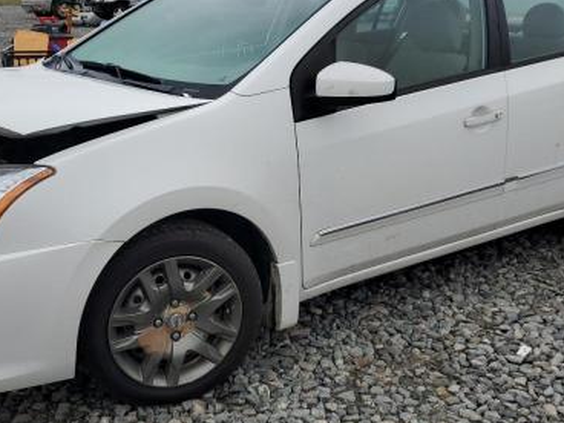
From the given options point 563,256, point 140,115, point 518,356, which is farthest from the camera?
point 563,256

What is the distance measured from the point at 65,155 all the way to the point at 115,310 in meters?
0.55

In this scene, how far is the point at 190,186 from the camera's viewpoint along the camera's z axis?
268 centimetres

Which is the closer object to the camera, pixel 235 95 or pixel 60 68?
pixel 235 95

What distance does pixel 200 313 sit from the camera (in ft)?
9.31

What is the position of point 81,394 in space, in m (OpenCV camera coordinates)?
(-0.76, 0.69, 2.95)

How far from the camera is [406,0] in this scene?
342 centimetres

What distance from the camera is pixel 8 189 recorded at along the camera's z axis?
8.04 feet

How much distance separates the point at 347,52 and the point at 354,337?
1240mm

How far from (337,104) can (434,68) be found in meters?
0.68

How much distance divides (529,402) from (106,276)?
1.66 metres

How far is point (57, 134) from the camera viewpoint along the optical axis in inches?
104

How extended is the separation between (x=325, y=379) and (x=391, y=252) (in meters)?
0.63

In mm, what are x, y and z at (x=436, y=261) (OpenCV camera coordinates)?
(842, 271, 4315)

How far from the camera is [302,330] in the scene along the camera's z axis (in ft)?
11.6

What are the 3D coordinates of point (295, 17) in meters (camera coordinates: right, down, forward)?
(0.05, -0.79, 3.18)

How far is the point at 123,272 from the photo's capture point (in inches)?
103

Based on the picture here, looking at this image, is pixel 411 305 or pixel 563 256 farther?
pixel 563 256

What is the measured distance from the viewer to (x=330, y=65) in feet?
9.91

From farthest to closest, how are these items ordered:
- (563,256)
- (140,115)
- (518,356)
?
1. (563,256)
2. (518,356)
3. (140,115)

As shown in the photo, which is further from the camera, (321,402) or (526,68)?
(526,68)

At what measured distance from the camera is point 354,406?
9.69 ft

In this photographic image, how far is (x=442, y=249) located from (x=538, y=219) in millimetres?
738
